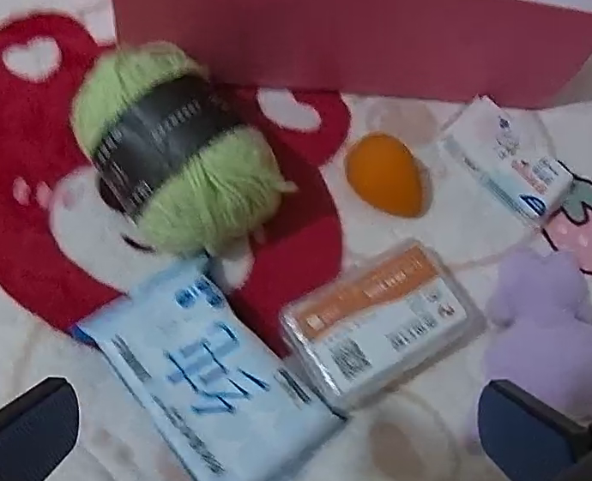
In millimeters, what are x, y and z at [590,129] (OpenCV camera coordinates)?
(208, -78, 413)

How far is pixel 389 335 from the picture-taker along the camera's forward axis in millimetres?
314

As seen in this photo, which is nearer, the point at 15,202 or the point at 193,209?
the point at 193,209

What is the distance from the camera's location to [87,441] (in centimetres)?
29.6

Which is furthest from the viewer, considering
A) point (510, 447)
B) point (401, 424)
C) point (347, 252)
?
point (347, 252)

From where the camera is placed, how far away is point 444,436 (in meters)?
0.325

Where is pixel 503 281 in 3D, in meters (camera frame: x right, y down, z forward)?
(0.116, 0.023, 0.346)

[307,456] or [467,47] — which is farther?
[467,47]

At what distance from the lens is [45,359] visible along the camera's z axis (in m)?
0.307

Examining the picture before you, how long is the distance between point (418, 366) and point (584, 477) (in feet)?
0.871

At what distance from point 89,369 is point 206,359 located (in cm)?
6.2

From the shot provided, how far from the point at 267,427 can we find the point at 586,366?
0.173 metres

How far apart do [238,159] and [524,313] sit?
17.4 cm

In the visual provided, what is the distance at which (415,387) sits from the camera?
0.335 metres

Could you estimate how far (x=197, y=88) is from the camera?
31.0 centimetres

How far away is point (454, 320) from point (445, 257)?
0.186 ft

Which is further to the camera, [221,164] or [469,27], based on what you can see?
[469,27]

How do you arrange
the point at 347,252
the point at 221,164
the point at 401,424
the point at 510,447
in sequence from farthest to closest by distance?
the point at 347,252
the point at 401,424
the point at 221,164
the point at 510,447

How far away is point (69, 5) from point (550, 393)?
379mm

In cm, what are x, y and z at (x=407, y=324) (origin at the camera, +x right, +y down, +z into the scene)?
(5.6, 4.2, 31.8)

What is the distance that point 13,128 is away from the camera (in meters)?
0.355

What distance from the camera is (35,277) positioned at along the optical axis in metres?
0.322

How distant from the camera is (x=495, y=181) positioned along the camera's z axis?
1.236ft
